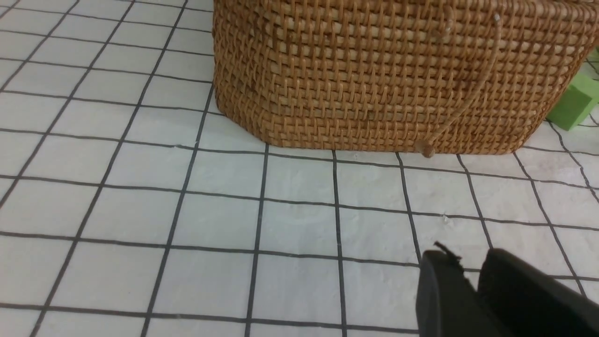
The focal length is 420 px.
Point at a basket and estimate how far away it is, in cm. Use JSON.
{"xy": [374, 79], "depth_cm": 27.1}
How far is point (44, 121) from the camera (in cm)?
29.2
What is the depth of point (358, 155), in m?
0.313
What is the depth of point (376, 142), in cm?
31.0
